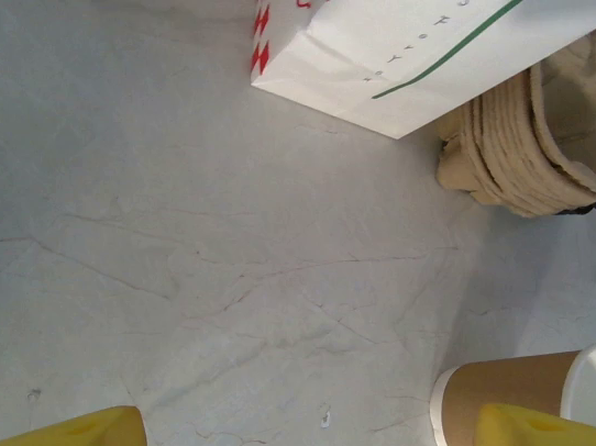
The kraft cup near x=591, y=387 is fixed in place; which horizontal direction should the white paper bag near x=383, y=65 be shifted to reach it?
Right.
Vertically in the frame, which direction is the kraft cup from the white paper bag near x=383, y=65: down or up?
Down.
